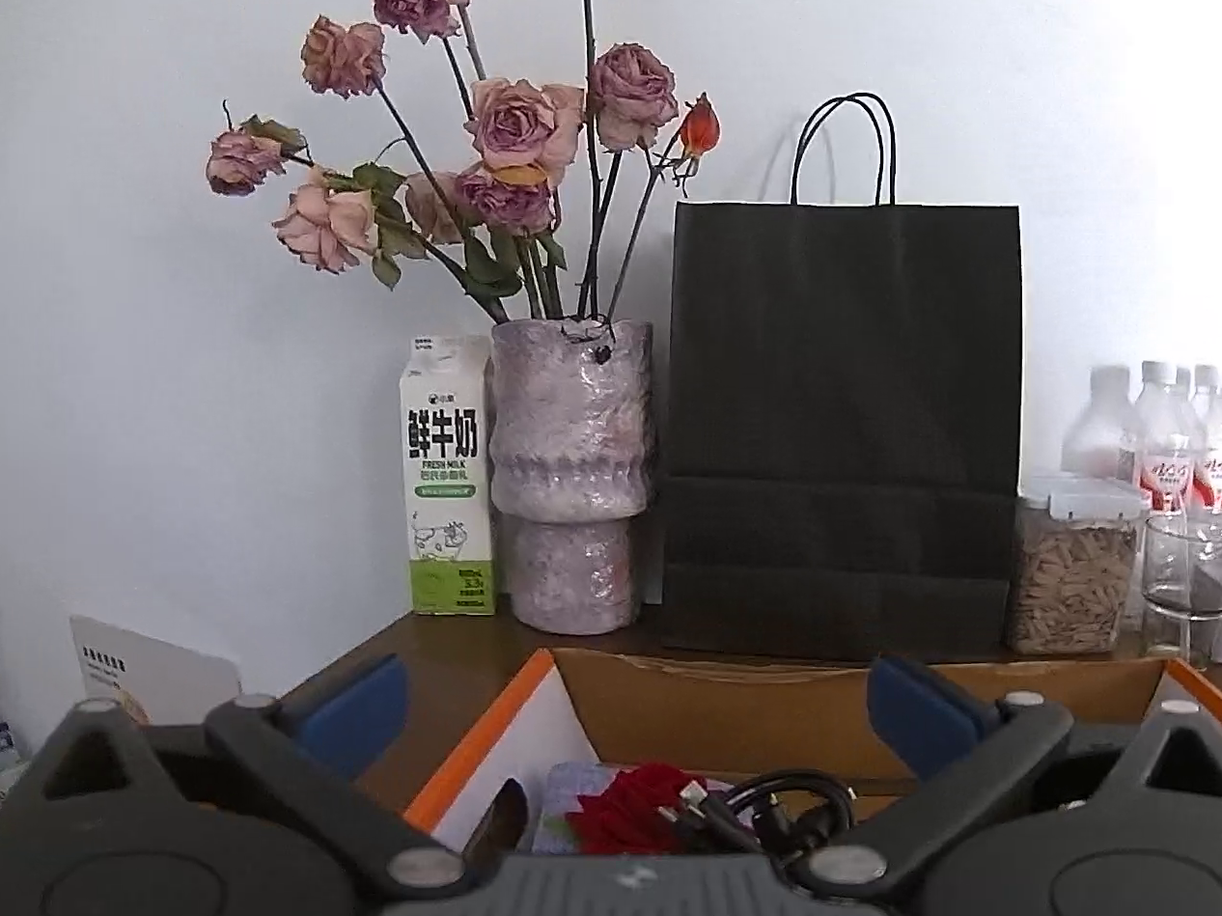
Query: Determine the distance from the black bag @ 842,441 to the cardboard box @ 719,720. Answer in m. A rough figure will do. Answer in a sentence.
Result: The straight-line distance between the black bag @ 842,441 and the cardboard box @ 719,720 is 0.23 m.
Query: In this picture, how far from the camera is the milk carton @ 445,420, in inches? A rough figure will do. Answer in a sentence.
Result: From the viewpoint of this photo, the milk carton @ 445,420 is 23 in away.
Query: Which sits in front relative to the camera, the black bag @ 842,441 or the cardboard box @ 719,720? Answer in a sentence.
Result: When the black bag @ 842,441 and the cardboard box @ 719,720 are compared by distance to the camera, the closer is the cardboard box.
